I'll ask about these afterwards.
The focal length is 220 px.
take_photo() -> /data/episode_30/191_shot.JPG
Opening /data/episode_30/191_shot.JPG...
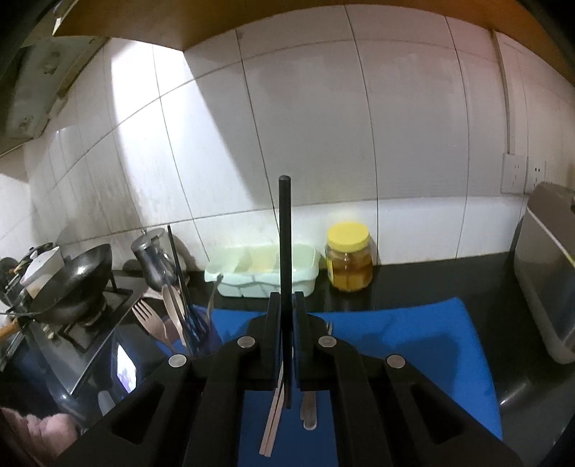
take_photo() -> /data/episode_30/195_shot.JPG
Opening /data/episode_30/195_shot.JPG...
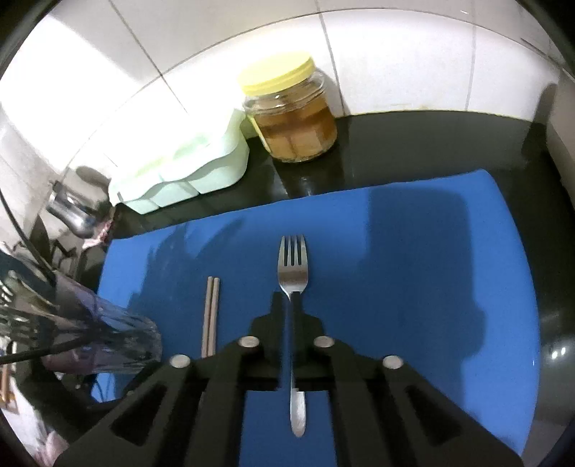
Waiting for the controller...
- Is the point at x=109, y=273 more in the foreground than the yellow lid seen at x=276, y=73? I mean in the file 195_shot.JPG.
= nope
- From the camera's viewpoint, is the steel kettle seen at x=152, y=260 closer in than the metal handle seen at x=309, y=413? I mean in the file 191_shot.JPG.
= nope
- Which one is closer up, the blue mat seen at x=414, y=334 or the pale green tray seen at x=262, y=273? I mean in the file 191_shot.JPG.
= blue mat
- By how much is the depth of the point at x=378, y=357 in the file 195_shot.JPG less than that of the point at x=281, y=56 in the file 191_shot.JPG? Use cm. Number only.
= 14.3
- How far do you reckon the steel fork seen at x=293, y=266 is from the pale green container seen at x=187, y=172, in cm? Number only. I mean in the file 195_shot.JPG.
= 15.0
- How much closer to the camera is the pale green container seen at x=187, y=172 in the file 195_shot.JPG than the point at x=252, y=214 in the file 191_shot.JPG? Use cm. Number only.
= 23.4
